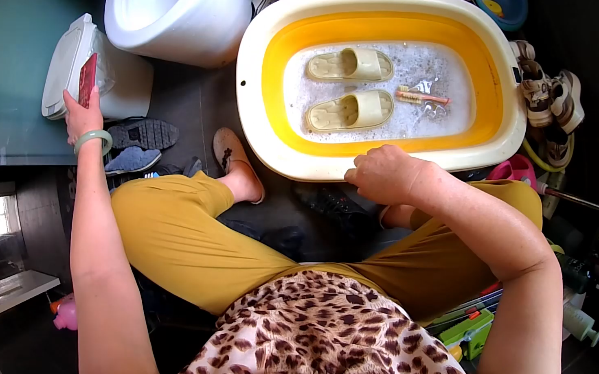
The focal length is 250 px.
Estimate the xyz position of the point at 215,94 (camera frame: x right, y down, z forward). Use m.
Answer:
(-0.272, -0.297, 0.736)

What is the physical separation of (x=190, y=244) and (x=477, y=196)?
0.397 meters

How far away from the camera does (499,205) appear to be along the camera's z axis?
225 millimetres

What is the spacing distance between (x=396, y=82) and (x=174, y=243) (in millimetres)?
689

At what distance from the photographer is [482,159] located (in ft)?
1.581

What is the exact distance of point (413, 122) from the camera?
2.159ft

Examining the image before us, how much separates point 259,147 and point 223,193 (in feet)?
0.423

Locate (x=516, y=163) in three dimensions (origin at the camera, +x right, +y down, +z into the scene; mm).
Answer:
(591, -63, 488)

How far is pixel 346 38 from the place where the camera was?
63.9cm

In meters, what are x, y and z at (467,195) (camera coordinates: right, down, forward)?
(0.192, 0.011, 0.239)

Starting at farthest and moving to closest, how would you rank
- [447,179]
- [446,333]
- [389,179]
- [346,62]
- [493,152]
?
1. [346,62]
2. [493,152]
3. [446,333]
4. [389,179]
5. [447,179]

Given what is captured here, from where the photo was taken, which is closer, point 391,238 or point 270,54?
point 270,54

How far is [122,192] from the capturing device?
29.8cm

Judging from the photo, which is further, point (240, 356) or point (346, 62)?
point (346, 62)

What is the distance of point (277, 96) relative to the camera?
638 mm

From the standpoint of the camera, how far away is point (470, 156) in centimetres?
48.5

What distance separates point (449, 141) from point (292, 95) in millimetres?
464

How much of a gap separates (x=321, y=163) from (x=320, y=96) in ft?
0.839

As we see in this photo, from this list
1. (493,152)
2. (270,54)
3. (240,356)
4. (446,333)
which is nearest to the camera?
(240,356)

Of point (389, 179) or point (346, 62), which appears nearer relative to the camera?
point (389, 179)

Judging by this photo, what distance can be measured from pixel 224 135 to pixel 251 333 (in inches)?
23.06

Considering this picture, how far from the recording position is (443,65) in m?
0.631

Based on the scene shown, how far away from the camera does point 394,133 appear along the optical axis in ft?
2.192
